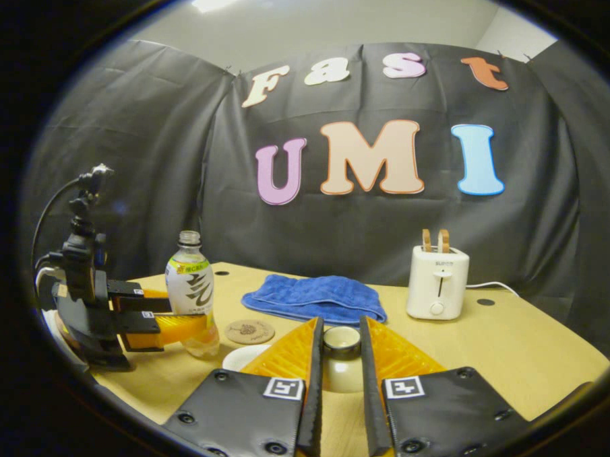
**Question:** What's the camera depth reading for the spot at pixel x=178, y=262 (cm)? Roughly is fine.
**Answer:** I'd say 22 cm.

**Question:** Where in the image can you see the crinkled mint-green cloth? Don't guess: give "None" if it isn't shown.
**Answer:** None

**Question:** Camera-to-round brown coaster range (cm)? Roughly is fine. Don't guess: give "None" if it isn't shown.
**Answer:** I'd say 35 cm.

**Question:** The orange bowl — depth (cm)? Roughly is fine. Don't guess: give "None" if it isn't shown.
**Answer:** None

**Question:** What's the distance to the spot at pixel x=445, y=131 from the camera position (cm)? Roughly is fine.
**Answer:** 59 cm or so.

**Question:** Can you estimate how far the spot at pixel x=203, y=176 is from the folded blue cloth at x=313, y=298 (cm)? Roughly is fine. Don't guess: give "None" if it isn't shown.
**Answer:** I'd say 107 cm.

